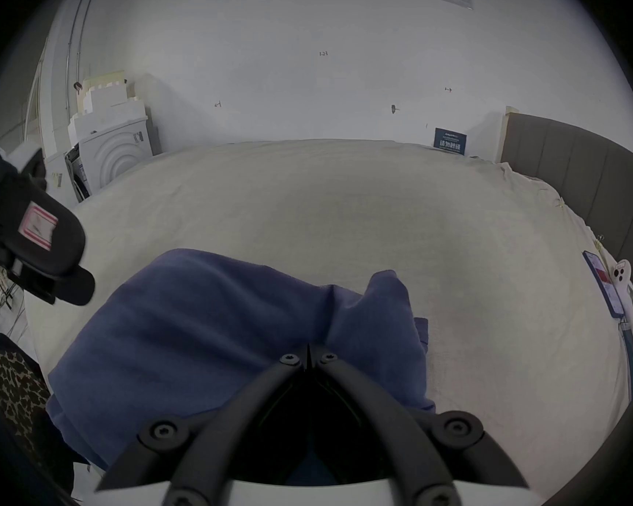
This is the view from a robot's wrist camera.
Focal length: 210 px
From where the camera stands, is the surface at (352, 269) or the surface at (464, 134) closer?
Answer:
The surface at (352, 269) is closer to the camera.
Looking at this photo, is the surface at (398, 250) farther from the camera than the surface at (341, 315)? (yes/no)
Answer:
Yes.
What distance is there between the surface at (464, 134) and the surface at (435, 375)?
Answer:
Around 116.0cm, point to point.
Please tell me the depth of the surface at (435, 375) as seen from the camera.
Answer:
About 10.8cm from the camera.
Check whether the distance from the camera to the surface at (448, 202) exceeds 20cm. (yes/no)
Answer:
Yes.
